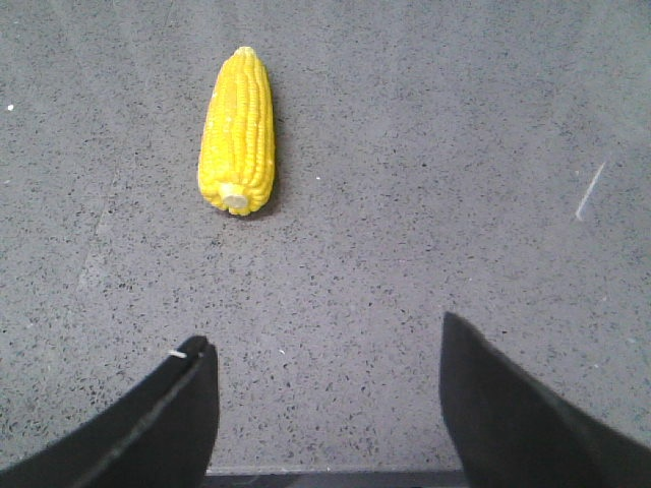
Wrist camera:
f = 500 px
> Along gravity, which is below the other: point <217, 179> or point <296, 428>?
point <296, 428>
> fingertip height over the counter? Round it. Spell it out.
sixteen centimetres
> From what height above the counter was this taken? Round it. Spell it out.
twenty-eight centimetres
